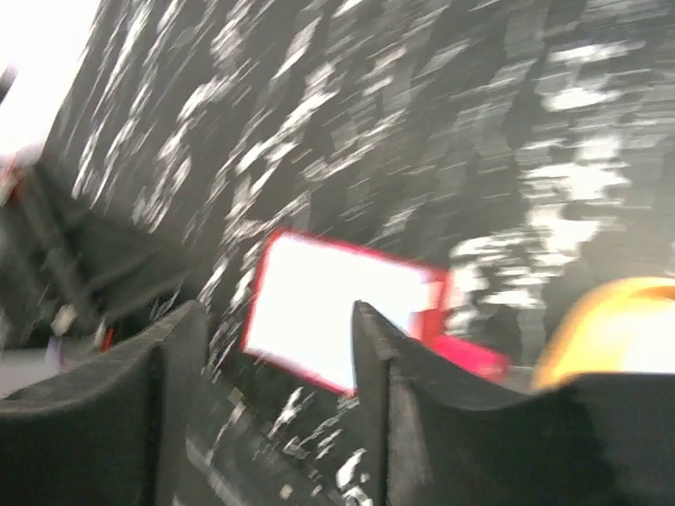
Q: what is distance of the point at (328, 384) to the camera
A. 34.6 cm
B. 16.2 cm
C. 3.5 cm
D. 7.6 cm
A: A.
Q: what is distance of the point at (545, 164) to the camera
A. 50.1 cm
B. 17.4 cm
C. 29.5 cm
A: C.
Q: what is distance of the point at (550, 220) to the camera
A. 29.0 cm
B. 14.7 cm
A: A.
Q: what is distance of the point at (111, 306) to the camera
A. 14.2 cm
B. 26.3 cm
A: B.
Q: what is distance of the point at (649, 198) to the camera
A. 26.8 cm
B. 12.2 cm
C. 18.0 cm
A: A.
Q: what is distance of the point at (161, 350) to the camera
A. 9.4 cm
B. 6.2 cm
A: A.
